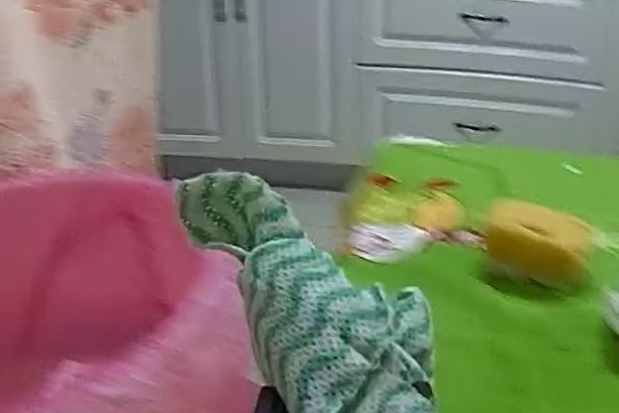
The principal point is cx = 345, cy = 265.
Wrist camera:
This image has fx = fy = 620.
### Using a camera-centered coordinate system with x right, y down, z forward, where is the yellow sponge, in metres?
(0.111, -0.008, 0.351)

